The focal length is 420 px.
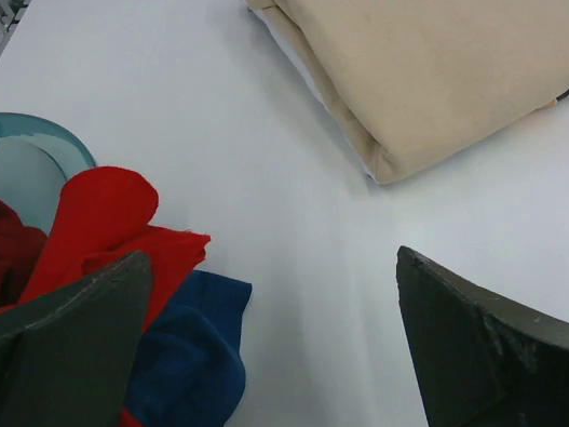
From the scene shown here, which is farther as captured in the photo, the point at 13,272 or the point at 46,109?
the point at 46,109

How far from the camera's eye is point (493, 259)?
24.4 cm

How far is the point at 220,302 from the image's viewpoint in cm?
21.6

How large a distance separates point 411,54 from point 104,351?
23.1cm

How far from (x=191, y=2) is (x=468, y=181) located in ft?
1.023

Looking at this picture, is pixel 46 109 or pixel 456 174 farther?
pixel 46 109

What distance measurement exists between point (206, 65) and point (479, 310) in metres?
0.320

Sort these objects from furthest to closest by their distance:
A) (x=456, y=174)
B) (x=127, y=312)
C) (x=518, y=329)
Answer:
(x=456, y=174) → (x=127, y=312) → (x=518, y=329)

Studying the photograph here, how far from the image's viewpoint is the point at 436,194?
0.270m

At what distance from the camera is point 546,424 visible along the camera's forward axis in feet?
0.225

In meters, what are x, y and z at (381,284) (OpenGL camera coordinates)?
(0.054, -0.040, -0.240)

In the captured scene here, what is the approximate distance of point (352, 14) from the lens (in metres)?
0.266

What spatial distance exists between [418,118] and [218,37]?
0.715 feet

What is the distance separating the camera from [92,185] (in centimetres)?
16.6

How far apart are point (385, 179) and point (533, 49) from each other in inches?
4.82

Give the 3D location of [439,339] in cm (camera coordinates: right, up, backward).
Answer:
(4.0, -3.3, -11.0)

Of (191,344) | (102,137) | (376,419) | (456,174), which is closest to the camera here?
(191,344)

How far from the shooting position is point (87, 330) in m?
0.099

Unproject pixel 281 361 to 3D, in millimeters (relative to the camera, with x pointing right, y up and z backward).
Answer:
(-2, -77, -221)

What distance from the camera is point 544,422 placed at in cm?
6.9

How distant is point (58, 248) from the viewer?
151 millimetres

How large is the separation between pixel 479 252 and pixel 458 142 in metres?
0.065

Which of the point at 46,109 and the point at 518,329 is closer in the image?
the point at 518,329
